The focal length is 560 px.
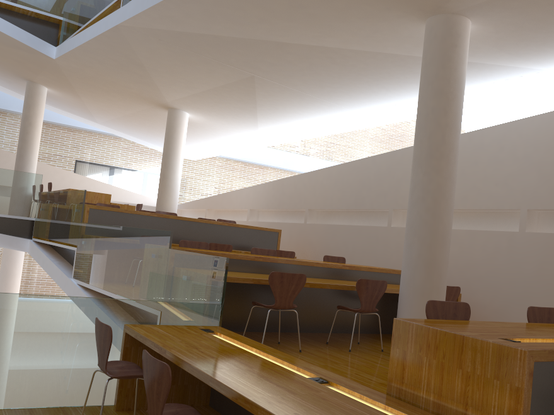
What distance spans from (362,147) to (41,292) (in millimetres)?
9412

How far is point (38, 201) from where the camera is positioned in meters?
9.72

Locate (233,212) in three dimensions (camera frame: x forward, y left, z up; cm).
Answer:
(1309, 102, -12)

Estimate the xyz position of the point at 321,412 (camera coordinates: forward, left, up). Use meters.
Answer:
(2.34, -0.19, -0.86)

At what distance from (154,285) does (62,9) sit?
6.72 m

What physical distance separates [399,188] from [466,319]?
4.88 m

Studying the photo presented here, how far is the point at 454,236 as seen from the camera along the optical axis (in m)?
7.17

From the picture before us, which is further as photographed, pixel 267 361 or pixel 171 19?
pixel 171 19

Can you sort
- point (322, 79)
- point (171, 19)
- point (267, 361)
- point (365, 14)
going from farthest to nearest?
point (322, 79) → point (171, 19) → point (365, 14) → point (267, 361)

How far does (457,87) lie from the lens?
5228 millimetres

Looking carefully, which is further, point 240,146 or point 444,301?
point 240,146

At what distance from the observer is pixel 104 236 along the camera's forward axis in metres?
6.81

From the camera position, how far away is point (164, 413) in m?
2.82

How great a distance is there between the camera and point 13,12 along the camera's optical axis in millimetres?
9833

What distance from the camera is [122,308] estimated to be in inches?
161

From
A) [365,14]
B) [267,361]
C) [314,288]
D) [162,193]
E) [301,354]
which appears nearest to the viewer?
[267,361]

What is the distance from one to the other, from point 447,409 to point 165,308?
238 centimetres

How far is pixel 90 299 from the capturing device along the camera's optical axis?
13.1ft

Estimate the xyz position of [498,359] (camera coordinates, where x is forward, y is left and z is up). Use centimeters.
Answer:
(229, -91, -63)

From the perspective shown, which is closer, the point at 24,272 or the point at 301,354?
the point at 301,354

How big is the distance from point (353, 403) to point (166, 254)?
126 inches

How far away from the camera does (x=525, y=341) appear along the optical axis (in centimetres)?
256

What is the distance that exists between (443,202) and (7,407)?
3866 mm
